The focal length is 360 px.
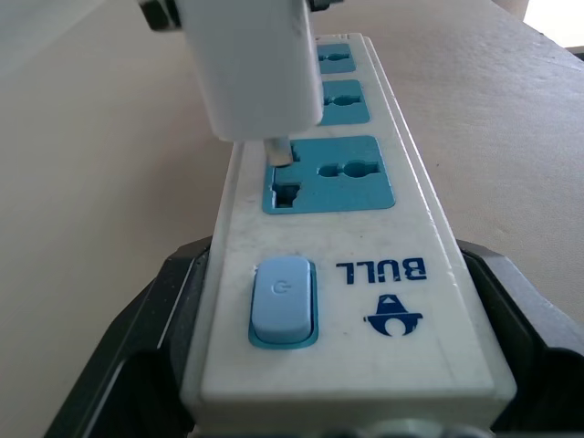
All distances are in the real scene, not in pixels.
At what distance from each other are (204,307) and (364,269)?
0.034m

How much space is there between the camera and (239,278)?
2.97 inches

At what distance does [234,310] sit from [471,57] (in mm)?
232

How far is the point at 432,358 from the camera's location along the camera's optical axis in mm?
62

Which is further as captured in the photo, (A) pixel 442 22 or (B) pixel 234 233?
(A) pixel 442 22

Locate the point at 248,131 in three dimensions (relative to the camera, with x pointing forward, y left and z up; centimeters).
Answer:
(7.5, 0.9, 1.8)

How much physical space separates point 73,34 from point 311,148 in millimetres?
373

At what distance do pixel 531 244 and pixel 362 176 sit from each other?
0.068 meters

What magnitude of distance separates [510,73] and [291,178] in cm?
18.2

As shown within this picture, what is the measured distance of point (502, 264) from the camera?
0.246 feet

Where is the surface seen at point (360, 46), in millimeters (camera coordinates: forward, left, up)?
(167, -32, 81)

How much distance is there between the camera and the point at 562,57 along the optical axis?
0.210 metres

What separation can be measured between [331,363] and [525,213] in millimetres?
108

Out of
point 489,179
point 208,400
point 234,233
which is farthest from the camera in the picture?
point 489,179

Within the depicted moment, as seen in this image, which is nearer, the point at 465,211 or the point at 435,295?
the point at 435,295

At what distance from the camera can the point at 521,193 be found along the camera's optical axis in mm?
139

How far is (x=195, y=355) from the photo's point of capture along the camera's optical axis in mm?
66

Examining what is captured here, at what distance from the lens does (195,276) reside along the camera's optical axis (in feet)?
0.250

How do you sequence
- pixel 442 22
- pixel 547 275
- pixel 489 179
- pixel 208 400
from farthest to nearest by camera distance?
pixel 442 22, pixel 489 179, pixel 547 275, pixel 208 400

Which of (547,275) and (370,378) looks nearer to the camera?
(370,378)

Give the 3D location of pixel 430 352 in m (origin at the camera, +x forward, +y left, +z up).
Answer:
(0.063, -0.024, -0.023)

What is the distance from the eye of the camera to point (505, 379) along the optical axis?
0.060m

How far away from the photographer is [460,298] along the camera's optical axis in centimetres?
6.8
